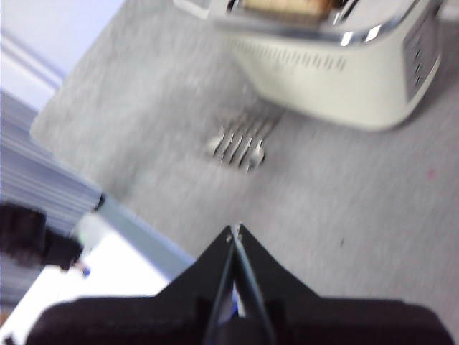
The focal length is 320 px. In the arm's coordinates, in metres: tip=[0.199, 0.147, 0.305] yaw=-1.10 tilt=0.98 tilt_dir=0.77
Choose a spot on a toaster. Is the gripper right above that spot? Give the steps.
Toaster: pixel (337, 65)
Spot straight below the gripper: (343, 329)
Gap right in the picture: about 0.052 m
Gap up in the picture: about 0.226 m
Picture right, in the arm's axes = (cos(yaw), sin(yaw)) = (cos(-1.10), sin(-1.10)) = (0.454, -0.891)
Picture up, in the arm's axes = (-sin(yaw), cos(yaw)) = (0.891, 0.454)
Move = gap right * picture right + gap up * picture up = 0.052 * (0.454, -0.891) + 0.226 * (0.891, 0.454) = (0.225, 0.056) m
New position = tip + move = (0.199, 0.147) + (0.225, 0.056) = (0.424, 0.203) m
Distance to move = sqrt(0.225^2 + 0.056^2) = 0.232 m
Lined up (within 0.02 m)? 0.232 >= 0.02, so no
